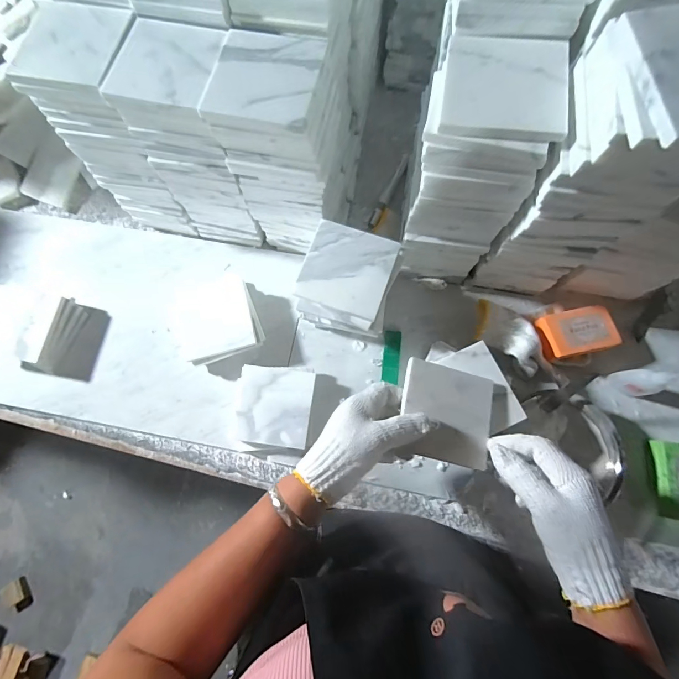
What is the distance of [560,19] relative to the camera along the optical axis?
294 mm

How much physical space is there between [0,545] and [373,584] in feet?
5.285

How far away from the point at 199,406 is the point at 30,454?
123.3cm

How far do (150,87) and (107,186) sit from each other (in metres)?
0.208

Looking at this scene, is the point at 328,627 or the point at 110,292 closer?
the point at 328,627

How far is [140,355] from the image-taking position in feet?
1.777

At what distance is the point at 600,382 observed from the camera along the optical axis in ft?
1.629

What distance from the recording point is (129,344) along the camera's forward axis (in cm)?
54.6

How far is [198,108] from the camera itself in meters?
0.330

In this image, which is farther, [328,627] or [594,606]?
[594,606]

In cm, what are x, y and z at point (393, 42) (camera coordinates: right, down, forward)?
(8.5, -47.0, 57.0)

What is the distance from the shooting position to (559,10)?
291 millimetres

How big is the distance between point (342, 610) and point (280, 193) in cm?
41.1

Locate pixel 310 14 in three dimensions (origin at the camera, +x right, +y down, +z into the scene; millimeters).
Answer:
(-27, -307, 339)

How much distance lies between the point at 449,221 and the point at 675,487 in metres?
0.423

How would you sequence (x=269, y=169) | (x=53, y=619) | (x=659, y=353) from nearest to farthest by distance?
(x=269, y=169)
(x=659, y=353)
(x=53, y=619)

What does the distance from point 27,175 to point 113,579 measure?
1.244 m

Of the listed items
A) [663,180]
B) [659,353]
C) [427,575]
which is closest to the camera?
[663,180]

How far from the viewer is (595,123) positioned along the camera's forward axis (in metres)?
0.263

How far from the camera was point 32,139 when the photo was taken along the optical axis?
1.952 feet

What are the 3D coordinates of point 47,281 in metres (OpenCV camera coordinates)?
(-0.443, -0.088, 0.546)

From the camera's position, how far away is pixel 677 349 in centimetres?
49.8
